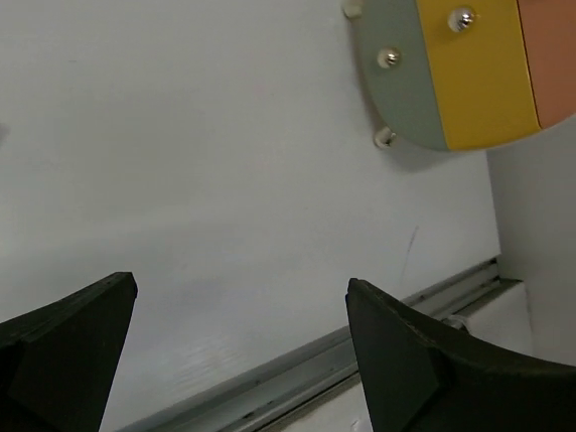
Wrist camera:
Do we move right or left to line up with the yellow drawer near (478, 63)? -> right
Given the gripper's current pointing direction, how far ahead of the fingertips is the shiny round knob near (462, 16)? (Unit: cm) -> 30.3 cm
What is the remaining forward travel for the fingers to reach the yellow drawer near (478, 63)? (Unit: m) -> 0.273 m
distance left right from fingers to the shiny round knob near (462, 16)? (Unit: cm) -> right by 19.3 cm
